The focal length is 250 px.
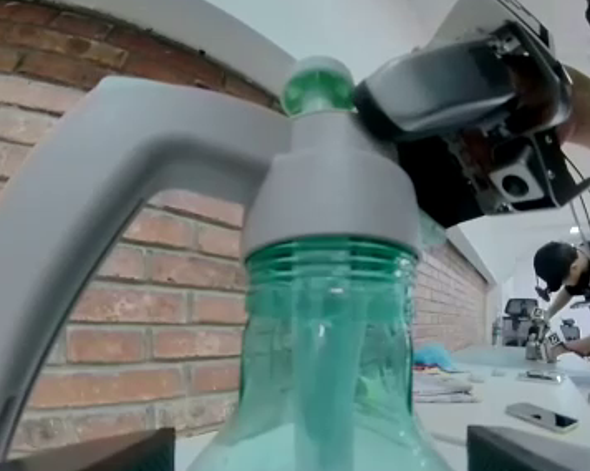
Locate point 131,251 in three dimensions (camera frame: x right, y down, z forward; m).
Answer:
(-0.241, 0.012, 0.349)

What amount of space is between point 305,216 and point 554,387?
929 millimetres

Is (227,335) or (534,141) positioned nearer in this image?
(534,141)

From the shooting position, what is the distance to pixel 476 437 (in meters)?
0.065

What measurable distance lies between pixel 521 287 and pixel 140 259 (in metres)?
3.785

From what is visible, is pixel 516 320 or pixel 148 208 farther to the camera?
pixel 516 320

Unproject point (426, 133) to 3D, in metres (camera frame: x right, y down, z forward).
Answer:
(0.046, -0.039, 0.085)

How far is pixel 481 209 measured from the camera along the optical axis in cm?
16.0

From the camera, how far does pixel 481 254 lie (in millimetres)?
1510

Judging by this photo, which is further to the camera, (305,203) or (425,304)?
(425,304)

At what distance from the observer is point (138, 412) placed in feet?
0.918

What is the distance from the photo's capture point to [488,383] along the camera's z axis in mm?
536

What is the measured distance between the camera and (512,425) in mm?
267

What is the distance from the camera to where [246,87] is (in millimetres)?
562

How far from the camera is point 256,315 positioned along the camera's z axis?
9.3cm

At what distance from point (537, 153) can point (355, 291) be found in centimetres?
14.1

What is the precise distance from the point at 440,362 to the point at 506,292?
8.854 feet
